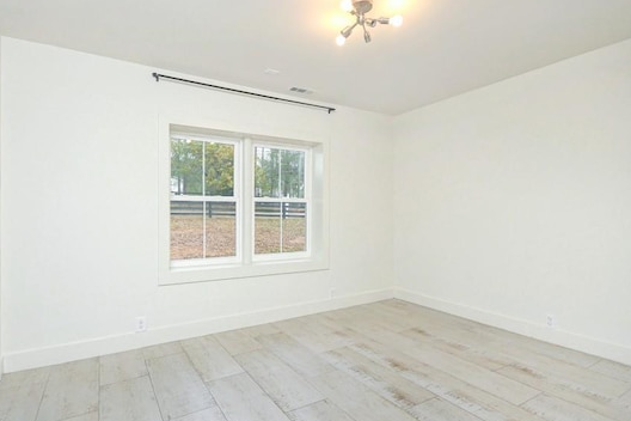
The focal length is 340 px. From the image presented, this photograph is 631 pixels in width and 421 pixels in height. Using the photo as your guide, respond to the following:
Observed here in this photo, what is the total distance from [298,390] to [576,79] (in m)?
3.51

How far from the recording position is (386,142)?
4.92m

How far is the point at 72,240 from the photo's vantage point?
109 inches

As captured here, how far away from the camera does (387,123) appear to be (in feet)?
16.2

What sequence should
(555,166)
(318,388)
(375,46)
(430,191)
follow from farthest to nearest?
(430,191), (555,166), (375,46), (318,388)

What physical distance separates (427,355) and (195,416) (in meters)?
1.94

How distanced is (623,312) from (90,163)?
181 inches

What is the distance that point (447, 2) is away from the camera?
229 cm

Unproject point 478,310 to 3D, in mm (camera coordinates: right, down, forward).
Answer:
(1815, 1119, 3943)

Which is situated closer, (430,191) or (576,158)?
(576,158)

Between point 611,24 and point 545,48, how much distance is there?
0.42 m

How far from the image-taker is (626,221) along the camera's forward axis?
2.93 metres

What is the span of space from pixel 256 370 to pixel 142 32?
273 centimetres

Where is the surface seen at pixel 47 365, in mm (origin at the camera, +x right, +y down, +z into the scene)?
(-2152, 1242, 2634)

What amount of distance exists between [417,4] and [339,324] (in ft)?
9.82

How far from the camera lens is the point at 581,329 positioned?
10.4ft

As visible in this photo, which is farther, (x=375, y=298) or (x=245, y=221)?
(x=375, y=298)

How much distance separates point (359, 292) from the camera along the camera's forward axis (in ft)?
15.0

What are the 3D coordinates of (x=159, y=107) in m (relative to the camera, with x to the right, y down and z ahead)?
(-1.47, -0.97, 3.18)

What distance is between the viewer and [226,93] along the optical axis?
356 cm

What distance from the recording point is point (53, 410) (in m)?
2.05

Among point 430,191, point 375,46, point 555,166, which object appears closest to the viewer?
point 375,46
